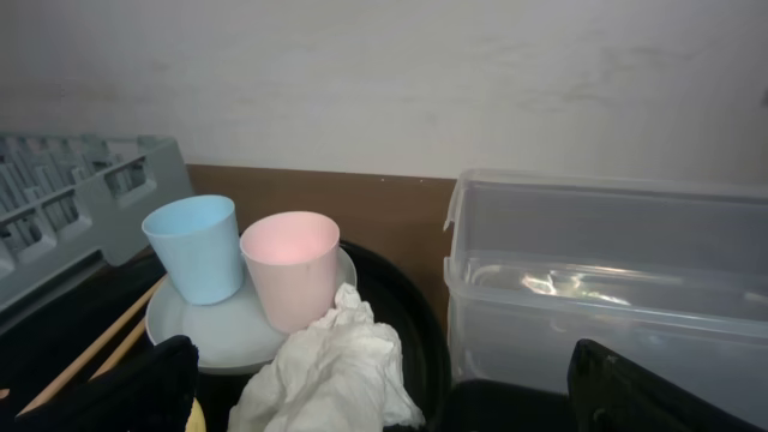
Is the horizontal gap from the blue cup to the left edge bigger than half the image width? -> no
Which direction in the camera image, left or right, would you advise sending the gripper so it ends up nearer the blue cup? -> left
